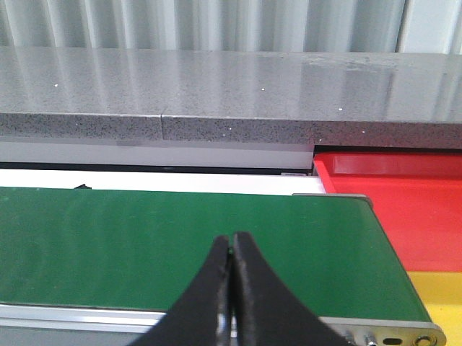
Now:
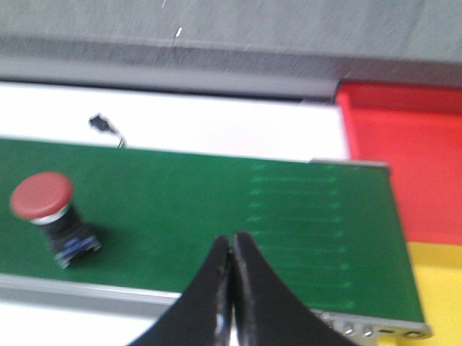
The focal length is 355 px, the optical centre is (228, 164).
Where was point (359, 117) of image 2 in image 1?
[337, 182]
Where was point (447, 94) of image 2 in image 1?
[416, 157]
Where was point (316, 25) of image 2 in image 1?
[288, 105]
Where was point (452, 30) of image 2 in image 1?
[408, 106]
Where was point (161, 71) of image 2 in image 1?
[148, 146]
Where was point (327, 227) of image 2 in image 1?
[313, 244]
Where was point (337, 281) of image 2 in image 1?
[329, 290]
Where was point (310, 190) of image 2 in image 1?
[292, 216]
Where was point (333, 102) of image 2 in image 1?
[312, 173]
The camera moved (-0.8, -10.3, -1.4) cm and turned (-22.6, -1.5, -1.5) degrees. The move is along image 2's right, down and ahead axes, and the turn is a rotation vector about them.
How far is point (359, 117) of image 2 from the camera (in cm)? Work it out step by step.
In image 1: (337, 182)
Lens distortion: small
Corrected for the turn = (337, 182) rotated by (22.6, 1.5, 1.5) degrees = (356, 40)
Shift in y = 40 − 117 = -77 px
Pixels from centre = 40 − 164 = -124 px
Depth = (focal length × move down − pixels from centre × move ahead) / shift = (355 × (-10.3) − (-124) × (-1.4)) / (-77) = (-3656.5 − 173.6) / (-77) = -3830.1 / (-77) = 49.7 cm
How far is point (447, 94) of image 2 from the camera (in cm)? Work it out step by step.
In image 1: (416, 157)
Lens distortion: small
Corrected for the turn = (416, 157) rotated by (22.6, 1.5, 1.5) degrees = (448, 13)
Shift in y = 13 − 94 = -81 px
Pixels from centre = 13 − 164 = -151 px
Depth = (focal length × move down − pixels from centre × move ahead) / shift = (355 × (-10.3) − (-151) × (-1.4)) / (-81) = (-3656.5 − 211.4) / (-81) = -3867.9 / (-81) = 47.8 cm
